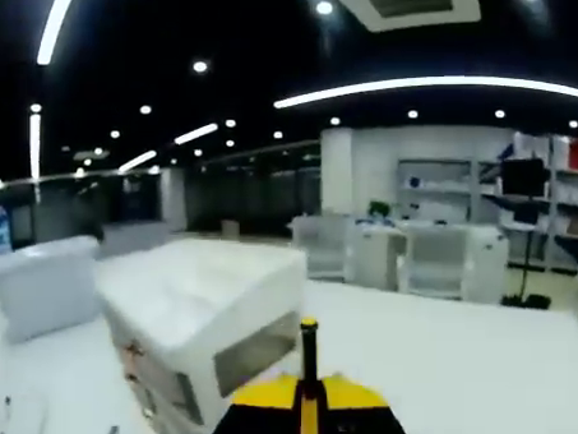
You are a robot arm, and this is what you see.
[request] Can you tell how far the spot at pixel <336, 273> is from the camera? Roughly is fine.
[reply] 2.2 metres.
[request] Given the spot at pixel <370, 269> and the black-and-yellow pen @ <308, 370>, return the one closer to the camera.
[reply] The black-and-yellow pen @ <308, 370>.
[request] Who's farther from the camera here, the spot at pixel <287, 305> or the spot at pixel <355, 29>?
[reply] The spot at pixel <355, 29>.
[request] Report the depth value at the spot at pixel <405, 105>. Roughly is fine.
[reply] 4.1 metres.
[request] Tell me how far into the scene the spot at pixel <203, 305> sits, measured from the camera. Roughly is fine.
[reply] 0.2 metres.
[request] How much distance separates the camera from the spot at pixel <280, 198>? Roughly is fine.
[reply] 5.8 metres.
[request] Could you tell me how far apart the spot at pixel <280, 198> and the black-and-yellow pen @ <308, 370> really are? Roughly is fine.
[reply] 5.7 metres.
[request] Give me the direct distance from the spot at pixel <336, 273> to the spot at pixel <355, 29>. Roughly is fine.
[reply] 2.4 metres.
